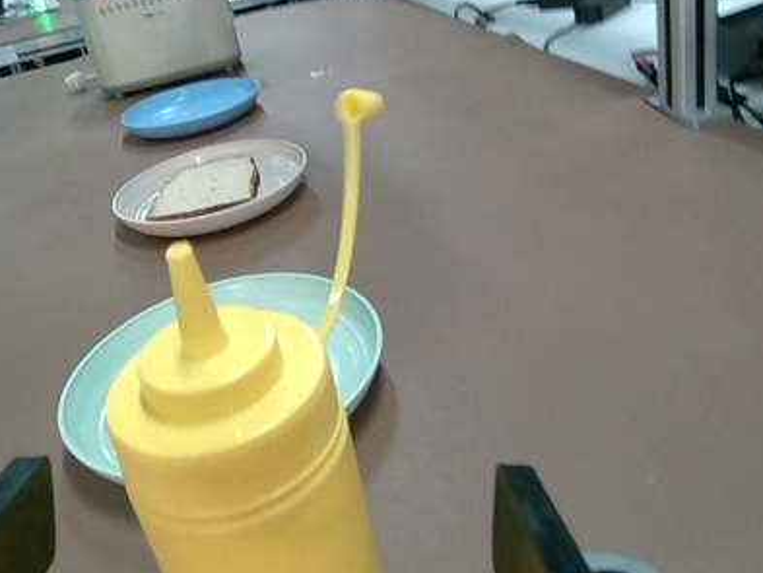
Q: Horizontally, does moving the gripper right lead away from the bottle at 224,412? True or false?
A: true
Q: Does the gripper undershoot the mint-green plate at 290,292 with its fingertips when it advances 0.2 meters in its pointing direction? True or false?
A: true
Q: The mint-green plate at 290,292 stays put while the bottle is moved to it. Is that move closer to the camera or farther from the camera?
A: farther
